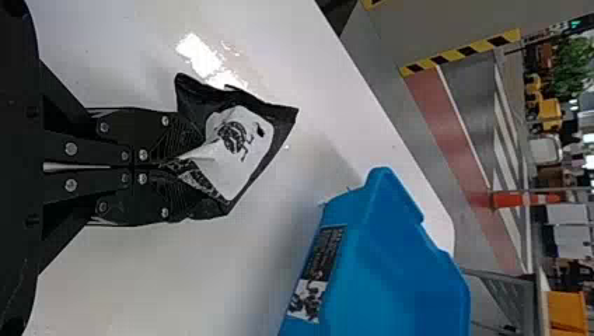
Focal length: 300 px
Relative to the camera, the surface at <397, 28> sits at a depth of 2.17 m.
Relative to the camera, the blue bin @ <391, 279> sits at a depth of 0.44 m.
Relative to the camera, the surface at <573, 254> sits at a depth of 5.88 m.
Relative to the camera, the surface at <255, 30> sits at a depth of 0.30 m.
Relative to the camera, the surface at <248, 62> sits at a depth of 0.29 m.
Relative to the camera, the surface at <390, 90> sits at a depth of 2.31 m.
As far as I can tell, the surface at <463, 18> is 1.97 m from the camera.
